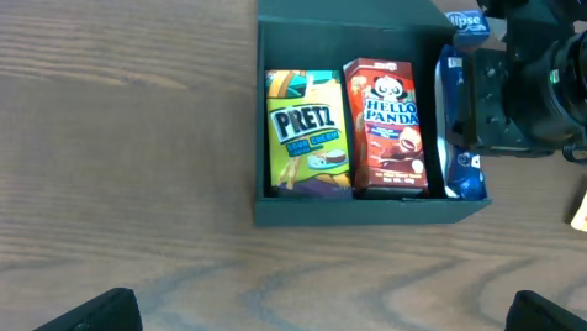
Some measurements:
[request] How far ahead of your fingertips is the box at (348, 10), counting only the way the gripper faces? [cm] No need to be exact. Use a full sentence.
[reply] Measured along the approach axis, the fingertips are short of the box at (348, 10) by 37 cm.
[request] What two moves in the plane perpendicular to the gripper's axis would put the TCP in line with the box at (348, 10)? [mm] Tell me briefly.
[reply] It's 29 mm to the right and 39 mm up.
